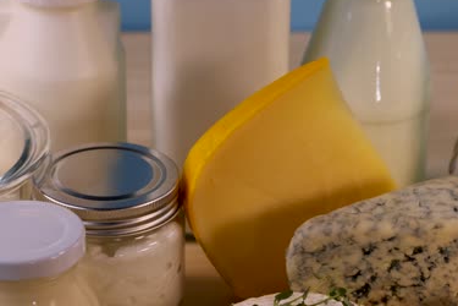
Depth estimate for the metal screw lid at 112,187, please.
A) 2738 millimetres B) 5064 millimetres C) 800 millimetres D) 1480 millimetres
Answer:
C)
is the yellow cheese wedge at 275,176 further away than 2000 millimetres from cam
A) No B) Yes
Answer:
A)
Distance of pixel 399,240 from the lens?
A) 106 millimetres B) 408 millimetres C) 801 millimetres D) 208 millimetres
Answer:
C)
Roughly how far is the yellow cheese wedge at 275,176 from pixel 385,137 in the actual scene?
A) 175 millimetres B) 27 millimetres C) 94 millimetres D) 51 millimetres
Answer:
C)
